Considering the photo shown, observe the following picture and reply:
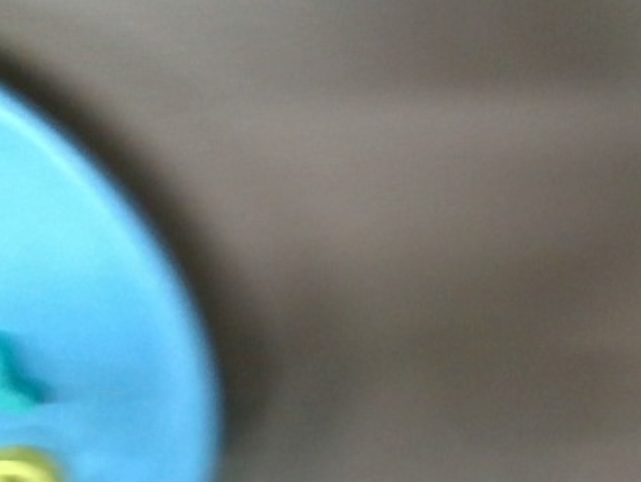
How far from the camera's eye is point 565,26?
0.170 meters

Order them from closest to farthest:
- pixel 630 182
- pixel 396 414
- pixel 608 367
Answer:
pixel 630 182, pixel 608 367, pixel 396 414

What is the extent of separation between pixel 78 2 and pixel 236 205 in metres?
0.060

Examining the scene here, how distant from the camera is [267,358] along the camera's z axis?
0.733 feet

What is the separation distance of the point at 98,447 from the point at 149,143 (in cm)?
10.2

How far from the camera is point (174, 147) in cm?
20.2

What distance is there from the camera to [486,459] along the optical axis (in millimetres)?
222

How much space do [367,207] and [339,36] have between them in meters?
0.043

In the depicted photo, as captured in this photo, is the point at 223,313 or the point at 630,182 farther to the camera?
the point at 223,313

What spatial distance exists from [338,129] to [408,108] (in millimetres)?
18

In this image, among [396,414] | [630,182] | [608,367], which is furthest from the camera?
[396,414]

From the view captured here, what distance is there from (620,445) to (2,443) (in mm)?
195

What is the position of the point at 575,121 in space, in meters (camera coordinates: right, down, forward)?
(0.061, -0.029, 0.178)

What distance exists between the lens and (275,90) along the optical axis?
19.1cm

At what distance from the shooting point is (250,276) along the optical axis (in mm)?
213

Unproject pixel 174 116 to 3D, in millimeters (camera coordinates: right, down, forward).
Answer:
(-36, -31, 199)

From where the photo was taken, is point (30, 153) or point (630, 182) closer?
point (630, 182)

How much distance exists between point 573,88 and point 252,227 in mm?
90

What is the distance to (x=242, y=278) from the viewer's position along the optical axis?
0.214 meters

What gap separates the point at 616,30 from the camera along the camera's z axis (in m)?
0.168

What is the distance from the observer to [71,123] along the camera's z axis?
0.678 ft

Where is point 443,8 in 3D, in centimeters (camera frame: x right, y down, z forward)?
(2.8, -5.3, 17.4)

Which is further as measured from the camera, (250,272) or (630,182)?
(250,272)
